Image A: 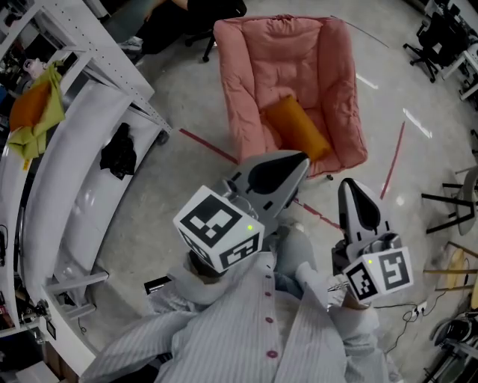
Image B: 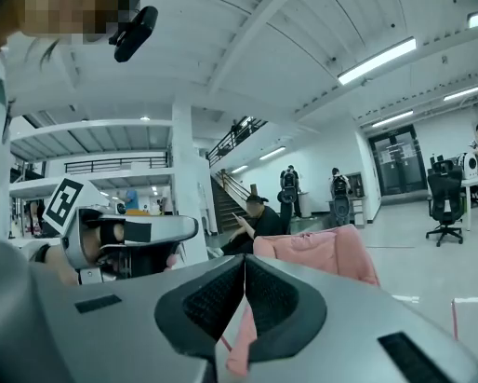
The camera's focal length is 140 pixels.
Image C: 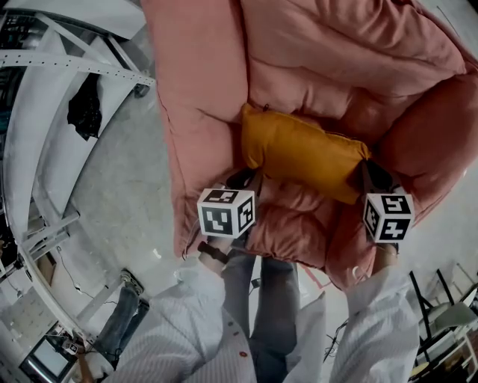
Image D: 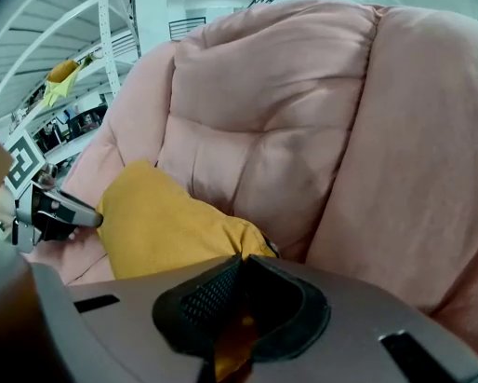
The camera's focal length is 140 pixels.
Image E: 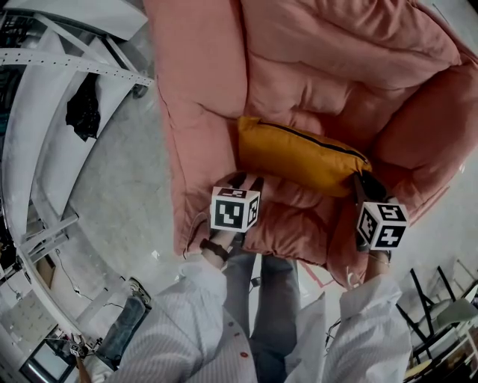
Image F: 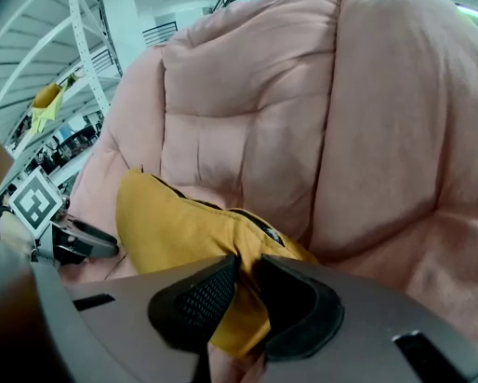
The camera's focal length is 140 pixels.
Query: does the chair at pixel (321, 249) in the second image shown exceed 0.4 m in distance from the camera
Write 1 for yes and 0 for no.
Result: 1
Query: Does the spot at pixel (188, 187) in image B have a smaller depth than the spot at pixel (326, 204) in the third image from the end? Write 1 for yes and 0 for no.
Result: 0
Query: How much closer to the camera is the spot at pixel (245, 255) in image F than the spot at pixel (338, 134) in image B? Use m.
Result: 2.95 m.
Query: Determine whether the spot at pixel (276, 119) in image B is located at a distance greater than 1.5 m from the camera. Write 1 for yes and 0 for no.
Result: 1
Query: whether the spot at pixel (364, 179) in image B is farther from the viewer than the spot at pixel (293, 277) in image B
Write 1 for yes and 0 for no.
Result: 1
